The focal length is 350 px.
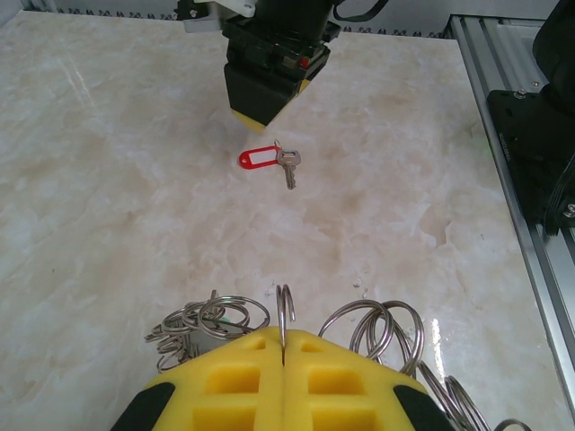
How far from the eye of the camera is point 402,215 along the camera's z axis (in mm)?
335

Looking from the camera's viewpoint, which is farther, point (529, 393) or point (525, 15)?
point (525, 15)

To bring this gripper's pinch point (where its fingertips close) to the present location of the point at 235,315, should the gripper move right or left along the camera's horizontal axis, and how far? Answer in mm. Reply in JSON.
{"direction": "left", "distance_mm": 37}

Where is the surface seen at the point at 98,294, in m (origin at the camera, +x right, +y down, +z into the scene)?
(-0.151, 0.062, 0.289)

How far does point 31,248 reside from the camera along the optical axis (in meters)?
0.31

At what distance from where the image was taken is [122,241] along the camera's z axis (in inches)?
12.52

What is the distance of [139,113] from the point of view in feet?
1.39

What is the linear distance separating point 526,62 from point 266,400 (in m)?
0.60

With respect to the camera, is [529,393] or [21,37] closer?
[529,393]

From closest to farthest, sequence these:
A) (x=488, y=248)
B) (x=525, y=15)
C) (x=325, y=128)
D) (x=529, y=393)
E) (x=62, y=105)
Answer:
(x=529, y=393) → (x=488, y=248) → (x=325, y=128) → (x=62, y=105) → (x=525, y=15)

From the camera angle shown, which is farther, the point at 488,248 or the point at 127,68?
the point at 127,68

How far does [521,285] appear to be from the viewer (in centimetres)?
29.1

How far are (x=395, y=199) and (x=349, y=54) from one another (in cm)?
26.6

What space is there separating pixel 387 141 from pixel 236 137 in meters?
0.17

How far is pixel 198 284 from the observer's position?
0.29 meters

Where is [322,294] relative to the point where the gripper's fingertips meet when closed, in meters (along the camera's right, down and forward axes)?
(0.033, 0.028, 0.194)

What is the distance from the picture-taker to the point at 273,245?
315 millimetres

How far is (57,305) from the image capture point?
11.12 inches

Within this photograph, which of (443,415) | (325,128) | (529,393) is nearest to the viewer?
(443,415)

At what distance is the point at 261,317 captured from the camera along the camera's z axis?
0.909 ft

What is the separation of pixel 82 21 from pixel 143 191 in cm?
40.1

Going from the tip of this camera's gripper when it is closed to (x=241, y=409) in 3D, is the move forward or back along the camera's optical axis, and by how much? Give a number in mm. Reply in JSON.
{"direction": "back", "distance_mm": 35}

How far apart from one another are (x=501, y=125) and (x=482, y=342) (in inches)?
10.33

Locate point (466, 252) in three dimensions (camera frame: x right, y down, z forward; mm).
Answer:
(164, 30, 310)

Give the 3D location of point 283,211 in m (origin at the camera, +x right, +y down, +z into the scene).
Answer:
(0.002, -0.007, 0.338)

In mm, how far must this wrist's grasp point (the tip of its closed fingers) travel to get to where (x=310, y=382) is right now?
24

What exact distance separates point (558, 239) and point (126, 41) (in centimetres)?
59.9
